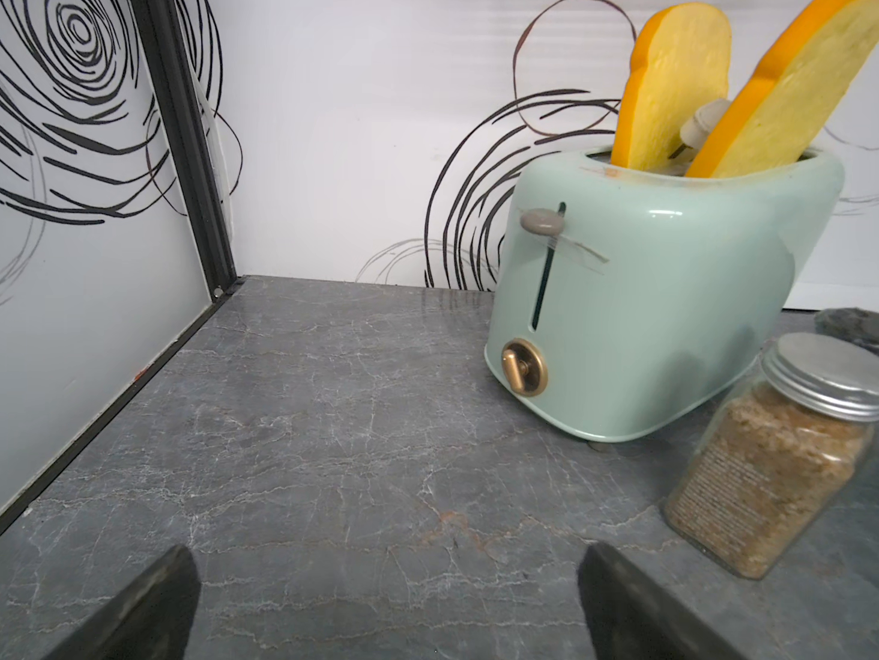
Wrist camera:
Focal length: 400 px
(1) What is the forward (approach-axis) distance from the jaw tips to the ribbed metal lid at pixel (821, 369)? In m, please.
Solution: roughly 0.081 metres
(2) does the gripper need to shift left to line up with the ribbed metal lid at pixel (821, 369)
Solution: no
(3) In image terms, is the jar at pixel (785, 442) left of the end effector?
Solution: no
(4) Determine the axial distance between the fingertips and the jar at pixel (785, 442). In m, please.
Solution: roughly 0.075 metres
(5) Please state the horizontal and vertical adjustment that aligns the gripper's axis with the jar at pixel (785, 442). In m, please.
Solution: right 0.176 metres, down 0.032 metres
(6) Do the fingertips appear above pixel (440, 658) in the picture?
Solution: yes
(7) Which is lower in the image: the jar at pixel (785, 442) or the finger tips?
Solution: the finger tips
